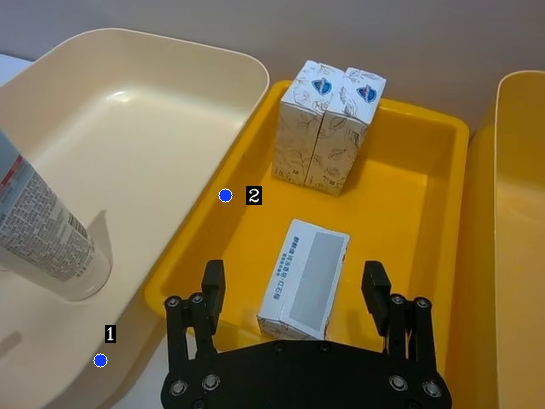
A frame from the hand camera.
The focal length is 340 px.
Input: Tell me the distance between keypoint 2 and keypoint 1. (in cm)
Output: 13.4 cm or so.
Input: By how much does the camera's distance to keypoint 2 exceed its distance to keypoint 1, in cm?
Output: 6.9 cm.
